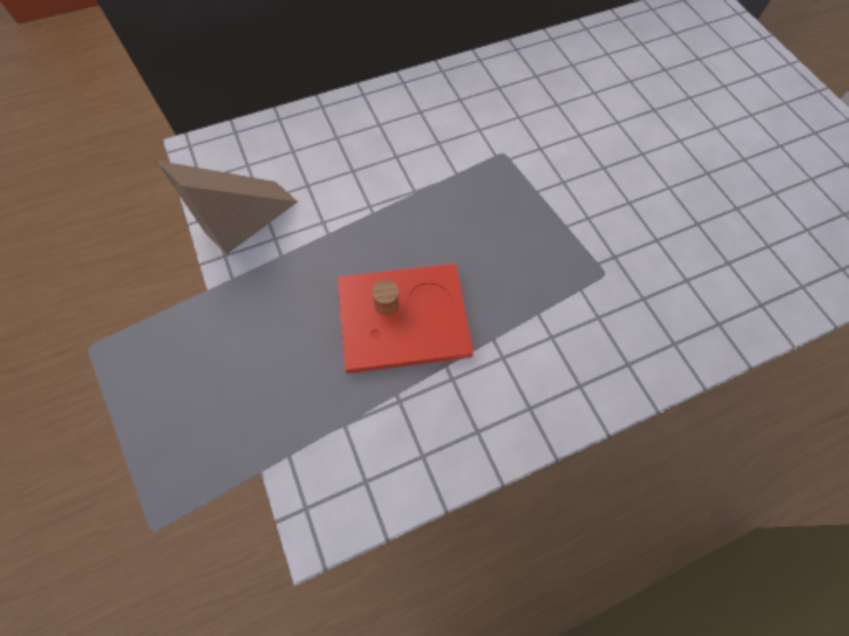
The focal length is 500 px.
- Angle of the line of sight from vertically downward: 24°
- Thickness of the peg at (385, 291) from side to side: 2.7 cm
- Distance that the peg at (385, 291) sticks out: 3.1 cm
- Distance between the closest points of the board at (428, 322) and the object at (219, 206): 11.7 cm
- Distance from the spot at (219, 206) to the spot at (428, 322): 24.4 cm
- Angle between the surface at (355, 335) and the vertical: 90°
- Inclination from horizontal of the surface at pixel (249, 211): 90°
